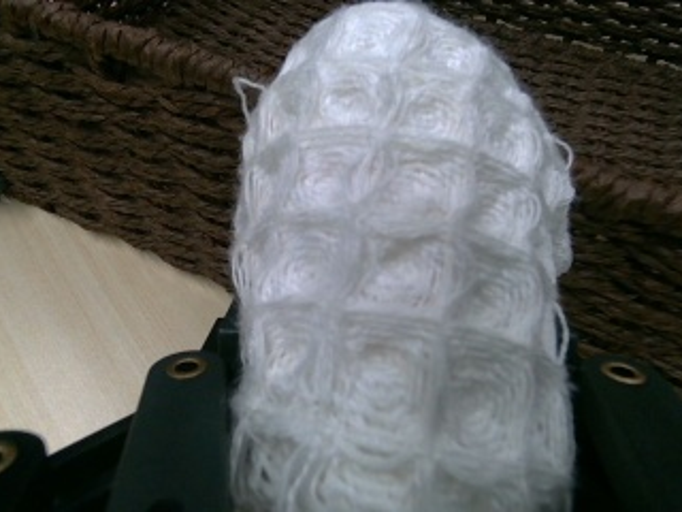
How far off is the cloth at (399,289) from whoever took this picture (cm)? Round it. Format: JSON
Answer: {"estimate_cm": 6}
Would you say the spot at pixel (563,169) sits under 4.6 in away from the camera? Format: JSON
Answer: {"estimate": true}
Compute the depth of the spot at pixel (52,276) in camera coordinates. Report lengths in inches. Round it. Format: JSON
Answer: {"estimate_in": 8}
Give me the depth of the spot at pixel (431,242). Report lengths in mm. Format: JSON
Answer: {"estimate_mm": 64}
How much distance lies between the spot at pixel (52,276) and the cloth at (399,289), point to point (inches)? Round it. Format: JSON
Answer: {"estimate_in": 8}
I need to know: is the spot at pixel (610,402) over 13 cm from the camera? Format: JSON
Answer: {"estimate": false}
